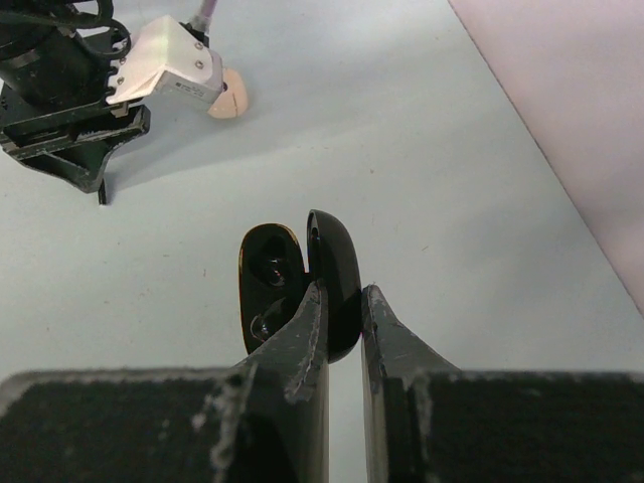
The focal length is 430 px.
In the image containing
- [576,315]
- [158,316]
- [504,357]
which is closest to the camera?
[158,316]

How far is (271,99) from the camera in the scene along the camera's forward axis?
48.4 centimetres

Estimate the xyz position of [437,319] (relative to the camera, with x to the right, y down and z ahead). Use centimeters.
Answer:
(12.4, 8.4, 45.7)

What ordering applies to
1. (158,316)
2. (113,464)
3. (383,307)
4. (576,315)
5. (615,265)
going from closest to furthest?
(113,464) → (383,307) → (158,316) → (576,315) → (615,265)

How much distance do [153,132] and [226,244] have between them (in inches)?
5.30

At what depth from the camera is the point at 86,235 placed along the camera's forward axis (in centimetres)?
39.5

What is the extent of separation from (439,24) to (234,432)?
65.7 cm

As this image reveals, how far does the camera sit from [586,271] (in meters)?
0.529

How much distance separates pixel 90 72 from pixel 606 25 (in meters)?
0.501

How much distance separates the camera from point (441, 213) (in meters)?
0.498

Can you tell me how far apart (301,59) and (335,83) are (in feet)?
0.156

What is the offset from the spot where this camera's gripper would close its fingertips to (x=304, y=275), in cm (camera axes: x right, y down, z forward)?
(-1.5, -0.6, 0.9)

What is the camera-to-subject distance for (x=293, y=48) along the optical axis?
1.678 ft

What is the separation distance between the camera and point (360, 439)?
402mm

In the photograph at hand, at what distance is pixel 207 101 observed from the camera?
0.315 meters

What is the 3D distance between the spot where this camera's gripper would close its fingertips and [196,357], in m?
0.281

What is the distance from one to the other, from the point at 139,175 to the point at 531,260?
44.7 centimetres

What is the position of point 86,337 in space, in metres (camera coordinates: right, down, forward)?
(-0.197, 0.080, 0.372)

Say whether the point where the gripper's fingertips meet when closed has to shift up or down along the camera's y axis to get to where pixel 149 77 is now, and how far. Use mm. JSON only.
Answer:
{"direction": "up", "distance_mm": 125}

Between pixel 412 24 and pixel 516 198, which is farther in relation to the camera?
pixel 412 24

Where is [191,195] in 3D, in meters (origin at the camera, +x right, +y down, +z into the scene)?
(-0.126, -0.044, 0.429)

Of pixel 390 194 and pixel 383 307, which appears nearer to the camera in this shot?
pixel 383 307

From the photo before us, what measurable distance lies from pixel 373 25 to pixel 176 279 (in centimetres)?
40.1

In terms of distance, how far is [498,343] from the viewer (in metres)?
0.468

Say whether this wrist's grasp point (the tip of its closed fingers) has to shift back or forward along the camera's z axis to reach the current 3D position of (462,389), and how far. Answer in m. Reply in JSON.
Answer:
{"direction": "back", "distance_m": 0.114}

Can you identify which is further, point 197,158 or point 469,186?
point 469,186

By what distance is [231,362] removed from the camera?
0.395 m
